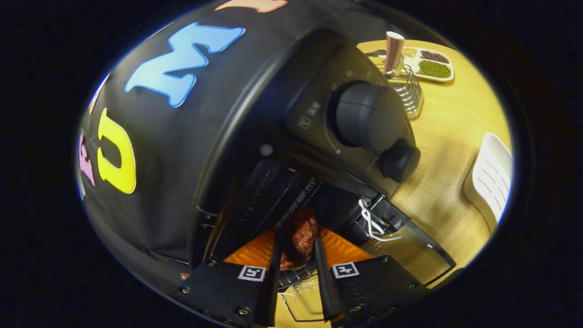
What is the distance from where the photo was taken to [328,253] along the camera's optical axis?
8.0 centimetres

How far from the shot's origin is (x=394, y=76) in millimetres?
136

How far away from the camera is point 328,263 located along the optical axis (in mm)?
68

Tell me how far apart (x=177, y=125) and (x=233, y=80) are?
20.6 cm

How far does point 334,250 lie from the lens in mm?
82

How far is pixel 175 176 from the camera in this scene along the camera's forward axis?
344 millimetres

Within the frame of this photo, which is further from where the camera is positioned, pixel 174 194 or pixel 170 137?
pixel 174 194

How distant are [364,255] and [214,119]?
417 millimetres

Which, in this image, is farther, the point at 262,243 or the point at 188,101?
the point at 188,101

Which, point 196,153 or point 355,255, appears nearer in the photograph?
point 355,255

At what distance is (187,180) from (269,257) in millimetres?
425

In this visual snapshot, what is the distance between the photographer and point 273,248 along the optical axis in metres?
0.090

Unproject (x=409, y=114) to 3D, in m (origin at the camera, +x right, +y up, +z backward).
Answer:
(0.170, 0.088, -0.146)

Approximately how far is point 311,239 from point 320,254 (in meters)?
0.022

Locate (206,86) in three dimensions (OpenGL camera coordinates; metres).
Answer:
(-0.227, 0.245, -0.278)

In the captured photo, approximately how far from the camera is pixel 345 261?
0.219 ft

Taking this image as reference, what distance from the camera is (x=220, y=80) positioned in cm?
28.3
